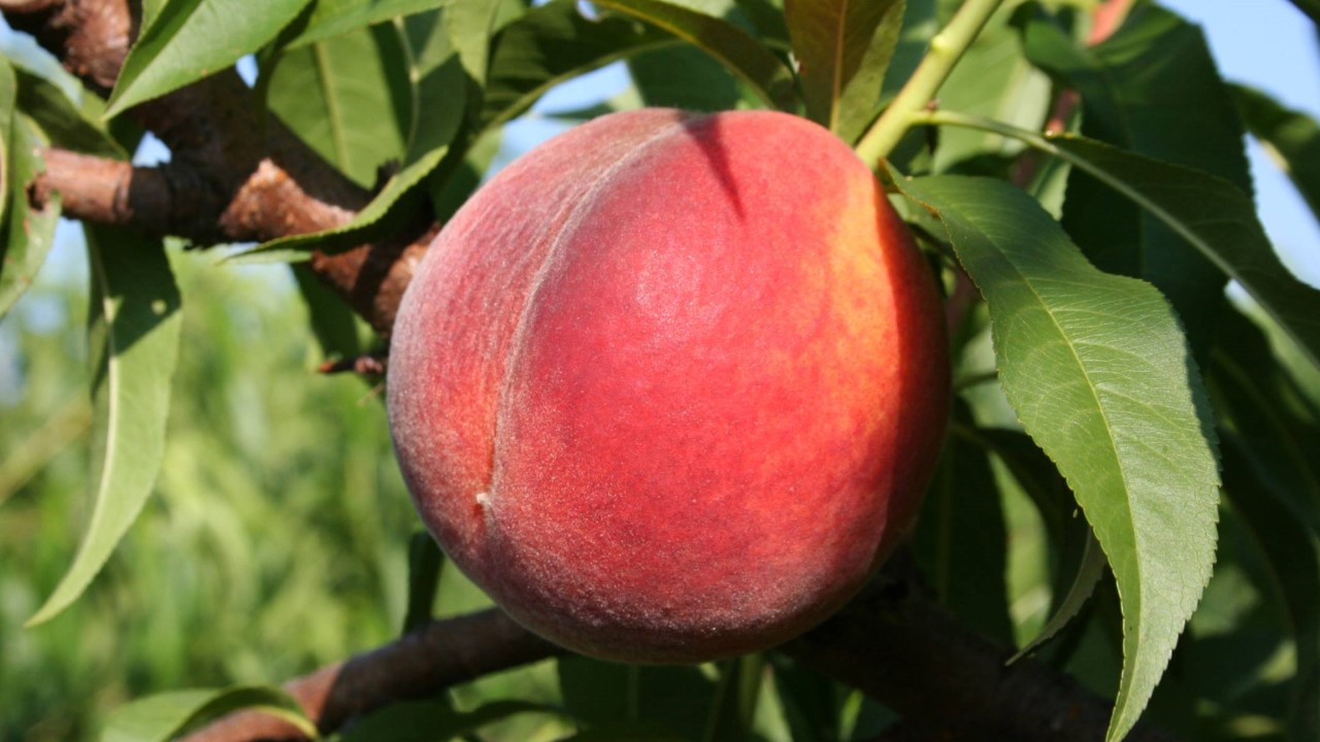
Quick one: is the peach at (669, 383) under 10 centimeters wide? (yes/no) Yes
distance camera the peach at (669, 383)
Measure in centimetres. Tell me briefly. The z-distance from the camera to the peach at (669, 383) is 23.0 centimeters.
